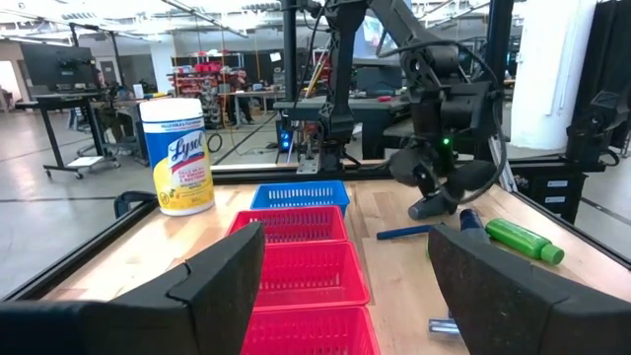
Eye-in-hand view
If a robot asked for the rightmost of the green tube at x=523, y=240 and the blue razor at x=403, y=234 picked the green tube at x=523, y=240, did it make a mistake?
no
To move the blue razor at x=403, y=234 onto the spot of the green tube at x=523, y=240 by the shortest path, which way does it go in the image, left or right?
right
